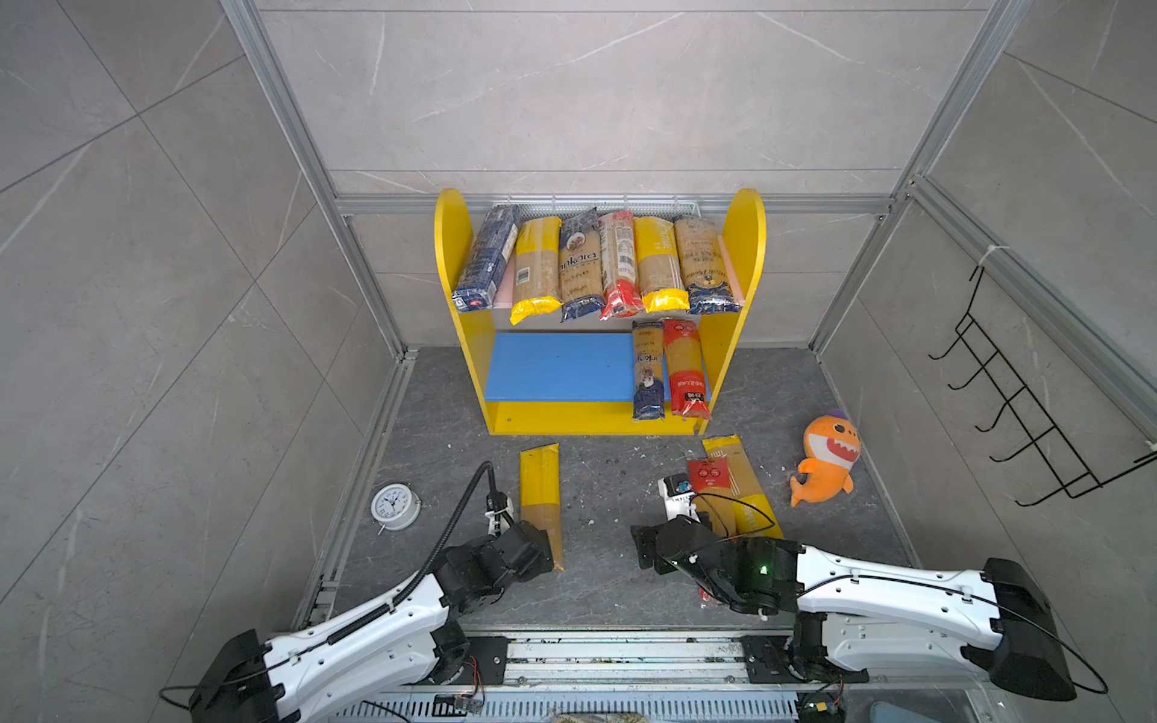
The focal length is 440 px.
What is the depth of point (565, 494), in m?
0.95
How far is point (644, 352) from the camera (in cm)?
98.2
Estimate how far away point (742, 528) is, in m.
0.89
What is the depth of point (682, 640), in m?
0.78
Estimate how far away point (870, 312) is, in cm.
107.0
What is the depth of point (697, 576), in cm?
56.6
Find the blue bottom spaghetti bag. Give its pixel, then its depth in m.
(709, 282), 0.711 m
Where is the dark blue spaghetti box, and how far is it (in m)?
(489, 247), 0.754 m
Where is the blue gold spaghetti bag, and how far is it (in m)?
(649, 404), 0.881 m
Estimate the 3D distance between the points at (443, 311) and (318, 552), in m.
0.60
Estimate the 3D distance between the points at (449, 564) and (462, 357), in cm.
39.4
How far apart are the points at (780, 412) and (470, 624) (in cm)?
84.1
